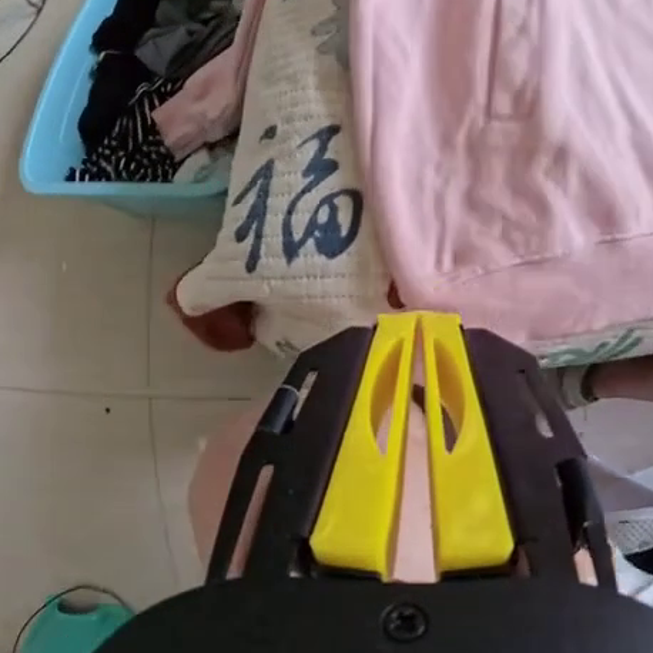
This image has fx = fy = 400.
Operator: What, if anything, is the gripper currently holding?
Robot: The gripper does not appear to be holding anything.
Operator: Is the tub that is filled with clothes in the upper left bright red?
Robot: No, the tub filled with clothes is light blue.
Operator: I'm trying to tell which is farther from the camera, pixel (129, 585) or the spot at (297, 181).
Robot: Pixel (129, 585)
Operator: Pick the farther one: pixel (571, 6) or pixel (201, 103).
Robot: Pixel (201, 103)
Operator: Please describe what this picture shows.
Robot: A black and yellow gripper points towards a pink garment laid on a cream quilted fabric bearing a dark Chinese character, with a container of clothes standing on a pale tiled floor nearby.
